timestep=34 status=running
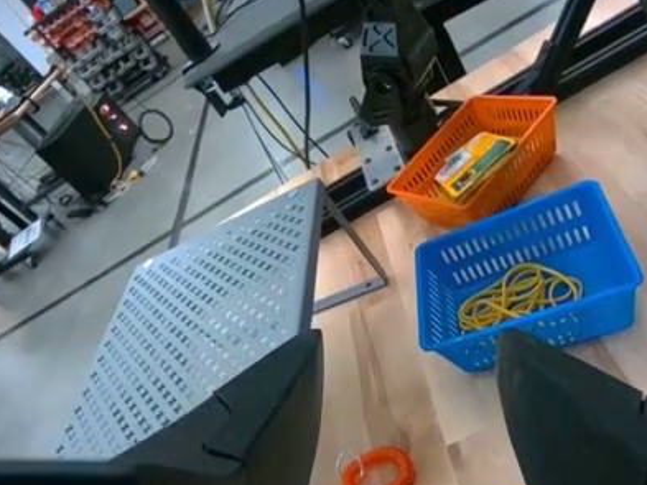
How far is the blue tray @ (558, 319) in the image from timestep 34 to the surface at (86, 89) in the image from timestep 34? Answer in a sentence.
The distance separating the blue tray @ (558, 319) in the image from timestep 34 and the surface at (86, 89) in the image from timestep 34 is roughly 560.4 cm.
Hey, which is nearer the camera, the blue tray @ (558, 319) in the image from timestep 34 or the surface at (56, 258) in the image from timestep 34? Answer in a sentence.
In the depth comparison of the blue tray @ (558, 319) in the image from timestep 34 and the surface at (56, 258) in the image from timestep 34, the closer one is the blue tray @ (558, 319) in the image from timestep 34.
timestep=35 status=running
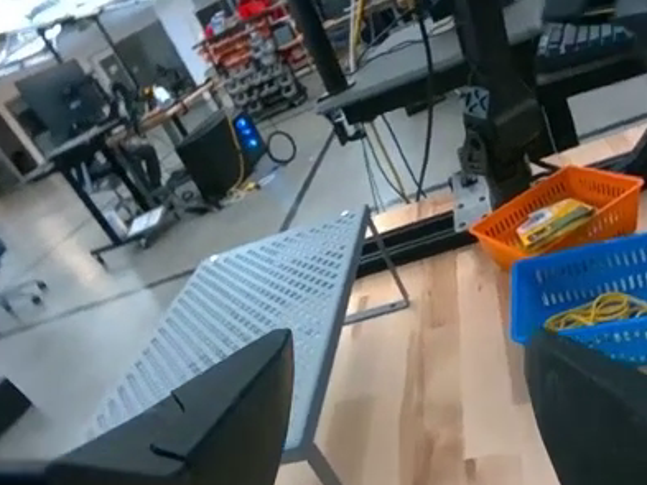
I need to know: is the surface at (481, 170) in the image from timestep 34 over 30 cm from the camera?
Yes.
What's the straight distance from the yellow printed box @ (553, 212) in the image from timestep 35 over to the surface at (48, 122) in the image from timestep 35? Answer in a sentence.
The straight-line distance between the yellow printed box @ (553, 212) in the image from timestep 35 and the surface at (48, 122) in the image from timestep 35 is 422.5 cm.
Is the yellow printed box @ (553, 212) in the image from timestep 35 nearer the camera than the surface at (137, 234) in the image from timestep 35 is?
Yes.
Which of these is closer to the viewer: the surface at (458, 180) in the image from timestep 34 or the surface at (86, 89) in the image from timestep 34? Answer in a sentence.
Of the two, the surface at (458, 180) in the image from timestep 34 and the surface at (86, 89) in the image from timestep 34, the one nearest the camera is the surface at (458, 180) in the image from timestep 34.
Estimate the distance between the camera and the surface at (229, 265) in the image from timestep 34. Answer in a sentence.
The camera is separated from the surface at (229, 265) in the image from timestep 34 by 44.0 cm.
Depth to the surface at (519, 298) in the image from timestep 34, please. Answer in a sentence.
The depth at the surface at (519, 298) in the image from timestep 34 is 40.9 cm.
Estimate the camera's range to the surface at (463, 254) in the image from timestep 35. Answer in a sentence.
The surface at (463, 254) in the image from timestep 35 sits 65.7 cm from the camera.
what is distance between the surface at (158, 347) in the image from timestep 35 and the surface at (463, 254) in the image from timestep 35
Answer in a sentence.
The distance of the surface at (158, 347) in the image from timestep 35 from the surface at (463, 254) in the image from timestep 35 is about 37.1 cm.
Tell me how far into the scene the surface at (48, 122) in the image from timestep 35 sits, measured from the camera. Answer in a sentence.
The z-distance from the camera to the surface at (48, 122) in the image from timestep 35 is 404.1 cm.
